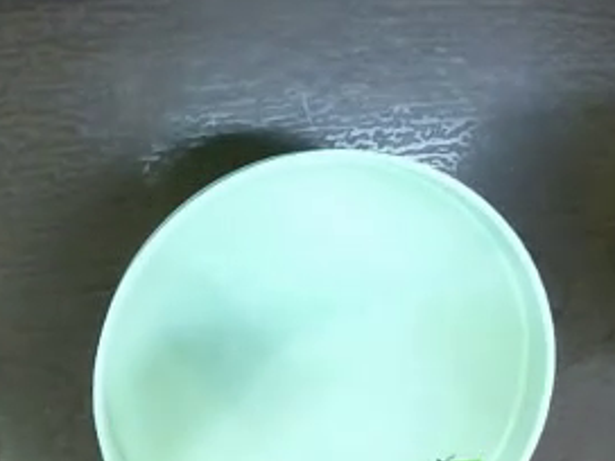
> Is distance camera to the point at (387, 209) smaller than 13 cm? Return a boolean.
False
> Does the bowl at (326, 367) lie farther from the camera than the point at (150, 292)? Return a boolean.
True
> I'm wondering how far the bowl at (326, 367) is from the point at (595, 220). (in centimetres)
10.4 cm
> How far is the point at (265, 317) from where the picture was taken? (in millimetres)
233 mm
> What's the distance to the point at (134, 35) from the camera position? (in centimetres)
22.2 cm
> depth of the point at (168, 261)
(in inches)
7.2 in
